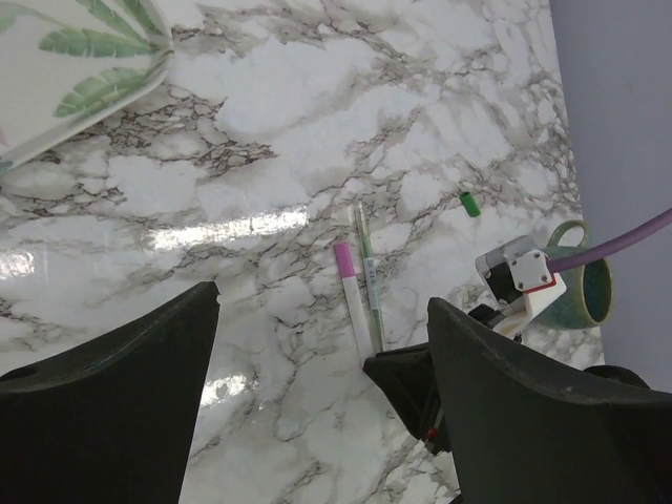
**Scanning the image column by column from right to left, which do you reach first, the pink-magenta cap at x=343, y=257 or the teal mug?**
the teal mug

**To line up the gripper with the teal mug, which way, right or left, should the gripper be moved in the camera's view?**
right

